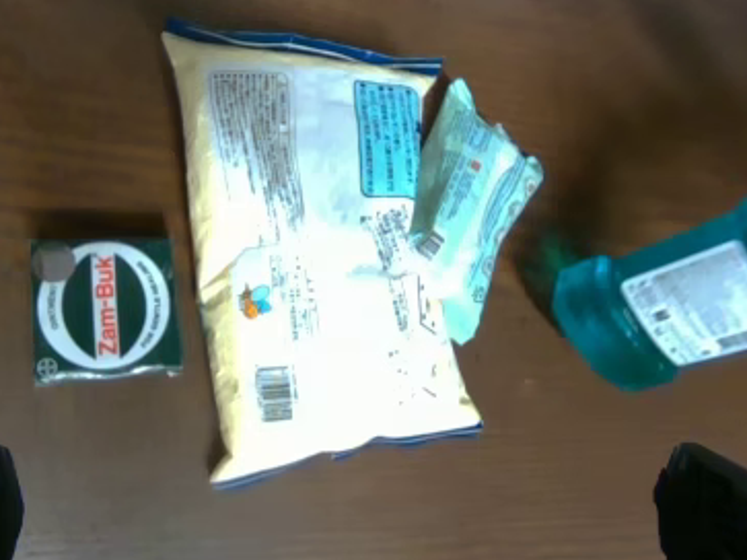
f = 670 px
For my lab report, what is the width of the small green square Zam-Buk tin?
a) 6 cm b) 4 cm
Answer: a) 6 cm
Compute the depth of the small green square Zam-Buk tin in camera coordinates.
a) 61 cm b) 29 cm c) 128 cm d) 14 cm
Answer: b) 29 cm
